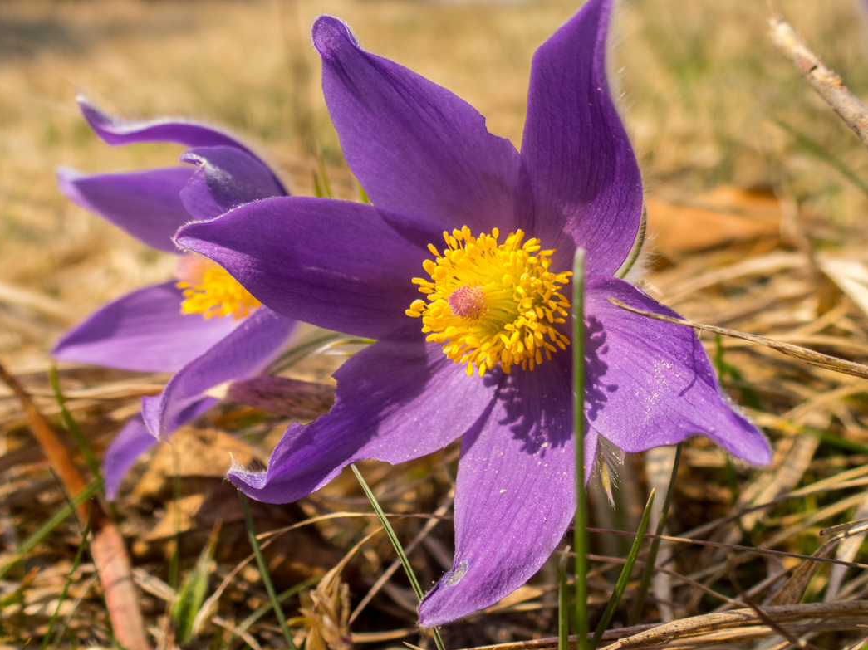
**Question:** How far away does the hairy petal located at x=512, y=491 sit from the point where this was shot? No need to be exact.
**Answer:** Around 5in.

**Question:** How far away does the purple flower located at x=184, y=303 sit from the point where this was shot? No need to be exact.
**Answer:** Around 6in.

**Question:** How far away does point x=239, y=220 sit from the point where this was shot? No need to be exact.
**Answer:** Around 5in.

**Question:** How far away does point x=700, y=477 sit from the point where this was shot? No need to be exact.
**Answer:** Around 7in.

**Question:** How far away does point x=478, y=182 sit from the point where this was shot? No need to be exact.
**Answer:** Around 5in.

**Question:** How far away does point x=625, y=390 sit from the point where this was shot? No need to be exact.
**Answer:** Around 5in.

